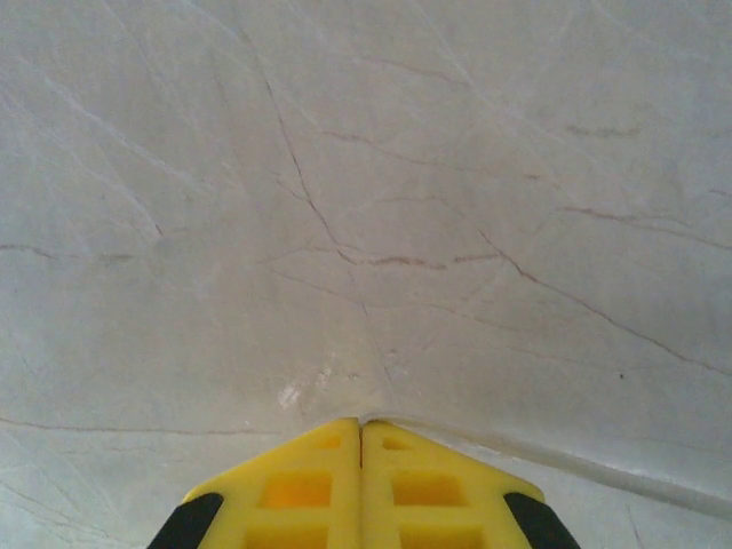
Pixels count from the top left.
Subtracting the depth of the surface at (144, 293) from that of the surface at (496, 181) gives -2.1 cm.
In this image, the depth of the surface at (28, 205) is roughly 11.8 cm.
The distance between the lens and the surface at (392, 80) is 9.6 cm.
